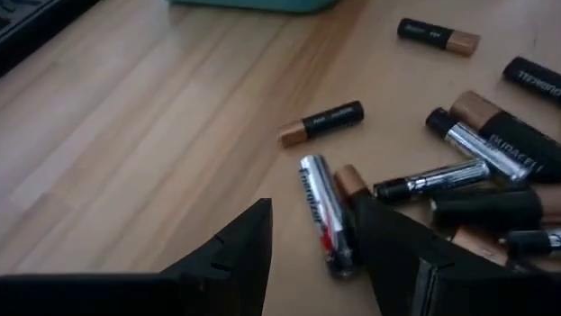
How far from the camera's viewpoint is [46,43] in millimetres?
272

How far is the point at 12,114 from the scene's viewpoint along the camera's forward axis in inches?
8.49

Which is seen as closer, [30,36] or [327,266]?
[327,266]

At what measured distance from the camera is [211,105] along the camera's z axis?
176mm

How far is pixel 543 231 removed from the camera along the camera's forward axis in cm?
9.3

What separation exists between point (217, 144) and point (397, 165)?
0.298ft

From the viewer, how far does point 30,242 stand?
5.76 inches

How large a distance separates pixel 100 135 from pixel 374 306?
17.9 cm

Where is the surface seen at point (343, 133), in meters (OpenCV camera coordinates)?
(0.031, -0.012, 0.144)

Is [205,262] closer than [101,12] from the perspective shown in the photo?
Yes

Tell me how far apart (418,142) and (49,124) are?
0.762 ft

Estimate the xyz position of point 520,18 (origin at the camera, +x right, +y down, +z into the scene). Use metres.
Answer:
(0.136, -0.079, 0.163)

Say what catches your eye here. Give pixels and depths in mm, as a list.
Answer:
- silvery battery [322, 217]: 112 mm

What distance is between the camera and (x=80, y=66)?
0.236 m

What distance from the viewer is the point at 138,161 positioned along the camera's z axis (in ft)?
0.533

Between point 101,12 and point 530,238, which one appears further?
point 101,12

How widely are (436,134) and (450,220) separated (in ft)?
0.151

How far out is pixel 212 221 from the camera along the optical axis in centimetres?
13.2
